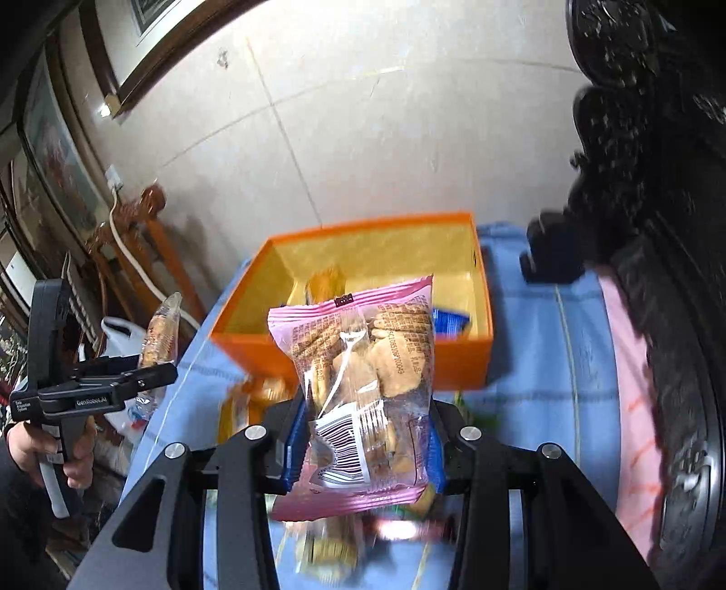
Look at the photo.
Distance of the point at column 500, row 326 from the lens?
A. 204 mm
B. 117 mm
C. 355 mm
C. 355 mm
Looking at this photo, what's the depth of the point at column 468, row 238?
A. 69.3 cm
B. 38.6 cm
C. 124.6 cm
B. 38.6 cm
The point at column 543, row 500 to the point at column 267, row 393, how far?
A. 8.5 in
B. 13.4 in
B. 13.4 in
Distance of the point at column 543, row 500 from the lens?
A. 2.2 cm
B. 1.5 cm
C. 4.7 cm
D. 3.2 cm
C. 4.7 cm
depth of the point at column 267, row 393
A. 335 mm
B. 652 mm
A. 335 mm
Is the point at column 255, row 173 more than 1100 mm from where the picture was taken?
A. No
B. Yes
A. No
